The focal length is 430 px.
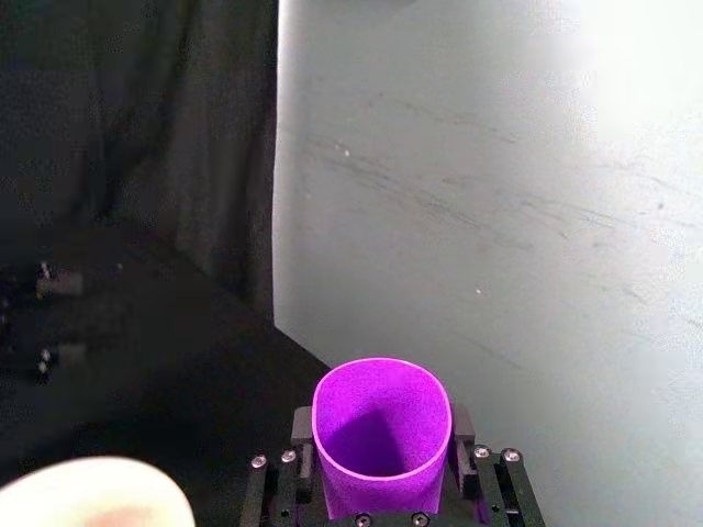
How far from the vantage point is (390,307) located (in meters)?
0.828

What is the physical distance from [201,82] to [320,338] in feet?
1.916

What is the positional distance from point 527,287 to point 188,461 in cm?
50.3

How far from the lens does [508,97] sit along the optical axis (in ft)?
1.969

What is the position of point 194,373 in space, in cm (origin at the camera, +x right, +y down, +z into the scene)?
(-17.5, 12.3, 48.4)

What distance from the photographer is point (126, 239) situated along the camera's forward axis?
2.432 ft

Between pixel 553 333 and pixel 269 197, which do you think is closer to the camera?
pixel 553 333

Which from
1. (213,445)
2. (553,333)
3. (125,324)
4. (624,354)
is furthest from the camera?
(553,333)

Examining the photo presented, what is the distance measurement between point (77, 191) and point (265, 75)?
394 mm

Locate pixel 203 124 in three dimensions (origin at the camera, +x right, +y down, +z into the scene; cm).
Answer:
(-28.6, -27.3, 83.9)

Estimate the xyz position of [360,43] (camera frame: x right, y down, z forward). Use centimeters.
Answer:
(1.7, -38.0, 73.8)

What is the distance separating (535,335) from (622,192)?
23.6 centimetres

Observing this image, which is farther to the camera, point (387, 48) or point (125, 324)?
point (387, 48)

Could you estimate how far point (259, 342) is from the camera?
1.800 feet

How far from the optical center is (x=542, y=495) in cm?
70.7

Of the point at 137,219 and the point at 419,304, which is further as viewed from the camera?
the point at 137,219

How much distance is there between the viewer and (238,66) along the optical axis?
80.4 cm

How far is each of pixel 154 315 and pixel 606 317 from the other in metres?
0.603

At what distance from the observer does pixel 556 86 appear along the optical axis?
1.832ft

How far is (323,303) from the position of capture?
0.957 m

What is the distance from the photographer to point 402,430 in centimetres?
17.1

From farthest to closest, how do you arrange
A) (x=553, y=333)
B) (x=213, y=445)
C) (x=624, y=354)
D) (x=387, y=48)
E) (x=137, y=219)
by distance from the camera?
(x=137, y=219) > (x=387, y=48) > (x=553, y=333) > (x=624, y=354) > (x=213, y=445)

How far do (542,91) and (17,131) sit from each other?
0.777m
